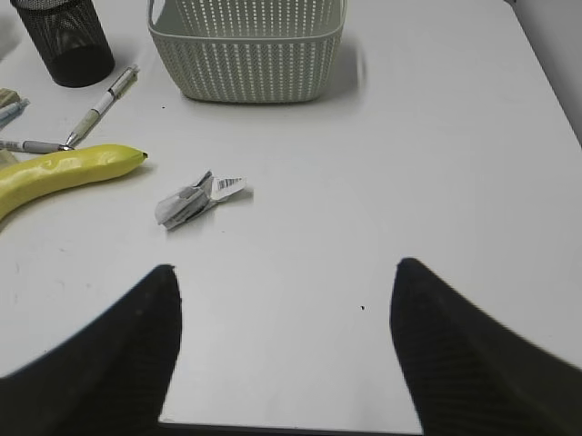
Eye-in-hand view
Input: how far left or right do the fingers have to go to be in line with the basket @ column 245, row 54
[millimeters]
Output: 36 mm left
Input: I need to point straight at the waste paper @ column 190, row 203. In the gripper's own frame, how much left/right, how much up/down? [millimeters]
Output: 83 mm left; 93 mm down
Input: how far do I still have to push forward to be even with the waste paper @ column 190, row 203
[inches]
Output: 10.4 in
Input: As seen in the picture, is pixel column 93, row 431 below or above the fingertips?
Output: below
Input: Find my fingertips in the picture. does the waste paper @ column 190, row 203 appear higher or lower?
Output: higher
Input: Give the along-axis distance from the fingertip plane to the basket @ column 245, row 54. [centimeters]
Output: 37.4 cm
